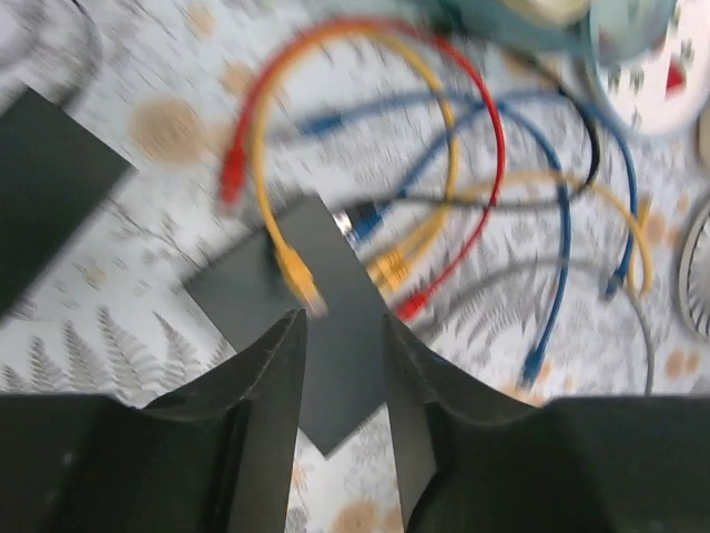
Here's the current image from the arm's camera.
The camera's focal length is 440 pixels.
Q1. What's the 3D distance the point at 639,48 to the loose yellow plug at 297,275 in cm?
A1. 34.1 centimeters

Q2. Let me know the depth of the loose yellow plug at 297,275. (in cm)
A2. 25.1 centimeters

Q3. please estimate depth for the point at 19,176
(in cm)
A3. 20.2 centimeters

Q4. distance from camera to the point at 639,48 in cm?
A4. 35.2 centimeters

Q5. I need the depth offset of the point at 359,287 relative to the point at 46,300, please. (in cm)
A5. 5.9 centimeters

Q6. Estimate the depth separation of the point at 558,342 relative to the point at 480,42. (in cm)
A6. 9.3 centimeters

